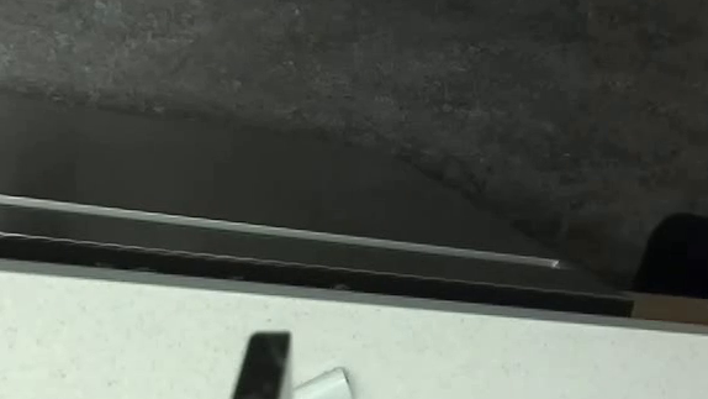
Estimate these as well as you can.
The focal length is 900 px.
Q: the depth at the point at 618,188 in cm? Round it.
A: Looks like 169 cm.
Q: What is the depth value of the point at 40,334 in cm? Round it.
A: It's roughly 67 cm from the lens.
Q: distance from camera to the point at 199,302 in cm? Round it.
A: Roughly 69 cm from the viewpoint.
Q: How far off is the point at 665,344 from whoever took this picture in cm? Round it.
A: Maybe 79 cm.
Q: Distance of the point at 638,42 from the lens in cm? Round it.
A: Estimated at 164 cm.
